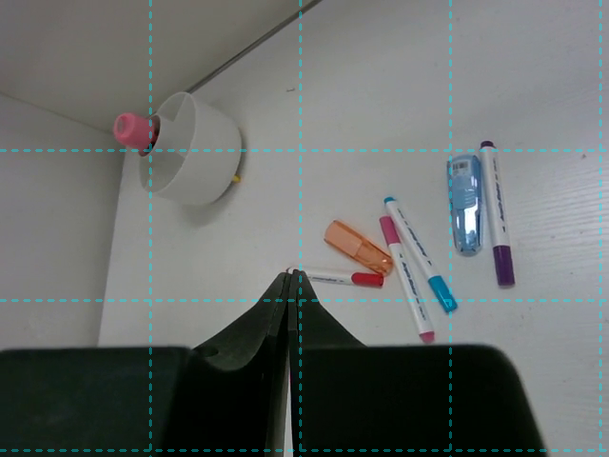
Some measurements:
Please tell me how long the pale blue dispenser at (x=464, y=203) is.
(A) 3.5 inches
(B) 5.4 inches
A
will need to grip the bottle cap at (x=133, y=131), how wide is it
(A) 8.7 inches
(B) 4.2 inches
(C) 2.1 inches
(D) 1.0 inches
C
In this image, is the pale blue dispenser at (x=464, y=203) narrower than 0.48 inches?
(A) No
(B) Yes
A
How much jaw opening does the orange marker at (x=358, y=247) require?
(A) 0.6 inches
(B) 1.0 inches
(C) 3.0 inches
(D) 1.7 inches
B
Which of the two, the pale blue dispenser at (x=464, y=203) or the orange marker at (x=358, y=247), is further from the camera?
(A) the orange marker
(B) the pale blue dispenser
A
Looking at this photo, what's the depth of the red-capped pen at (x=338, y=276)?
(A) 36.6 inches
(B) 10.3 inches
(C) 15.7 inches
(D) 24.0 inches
C
